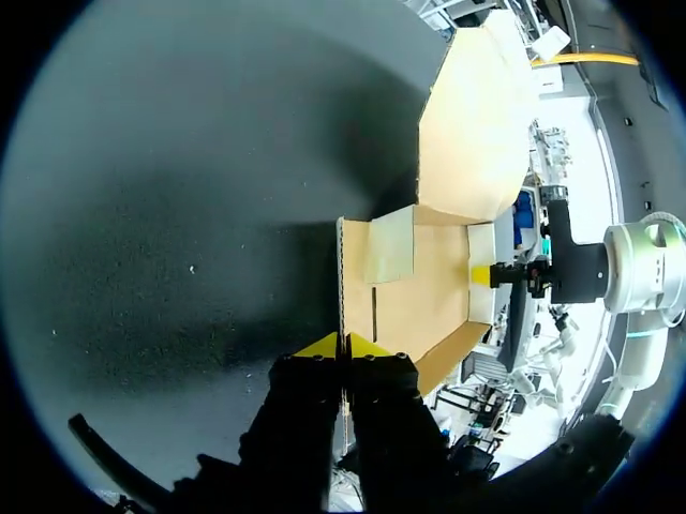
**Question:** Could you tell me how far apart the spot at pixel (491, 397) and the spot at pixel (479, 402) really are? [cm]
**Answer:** It comes to 244.7 centimeters.

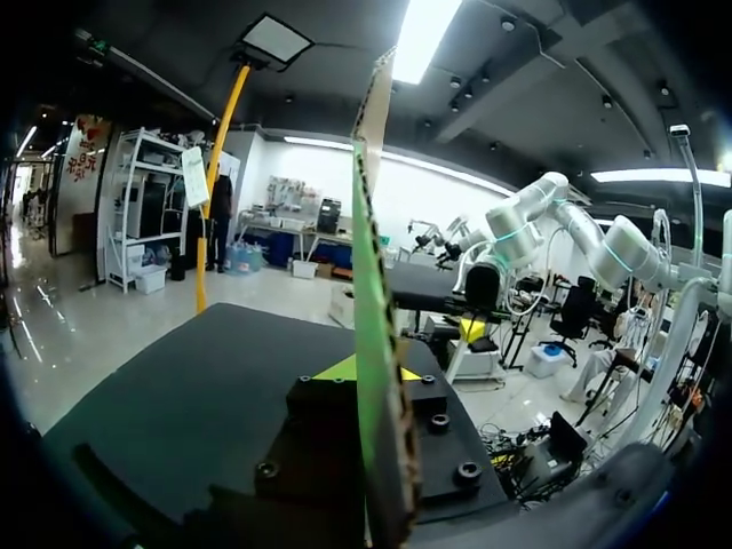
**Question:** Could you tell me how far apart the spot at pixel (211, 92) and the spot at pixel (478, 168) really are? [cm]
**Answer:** It comes to 523.9 centimeters.

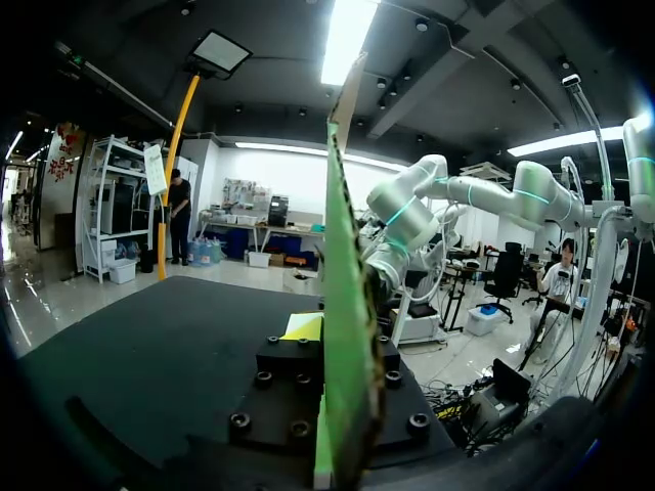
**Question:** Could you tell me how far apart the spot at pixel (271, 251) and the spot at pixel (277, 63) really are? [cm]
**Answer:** It comes to 354.6 centimeters.

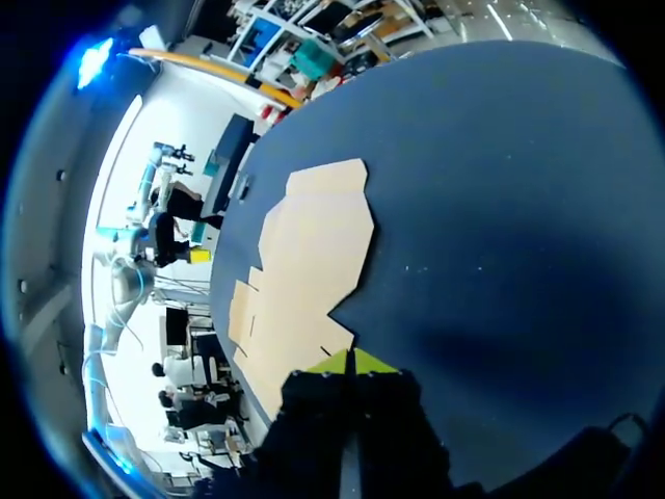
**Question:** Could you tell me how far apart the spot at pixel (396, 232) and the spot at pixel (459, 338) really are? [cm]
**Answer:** It comes to 10.5 centimeters.

